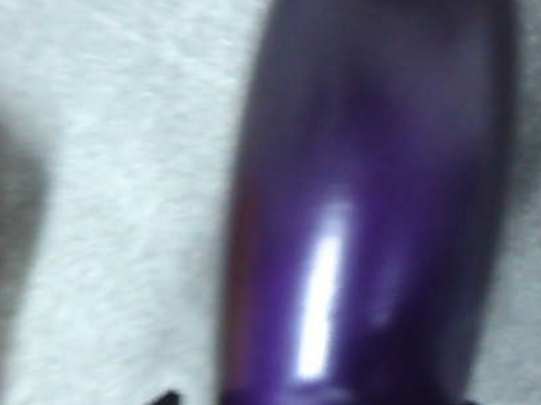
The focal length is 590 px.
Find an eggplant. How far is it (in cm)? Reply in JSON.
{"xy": [374, 144], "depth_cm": 8.4}
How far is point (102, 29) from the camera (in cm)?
12.4
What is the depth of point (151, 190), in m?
0.129
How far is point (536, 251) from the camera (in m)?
0.122
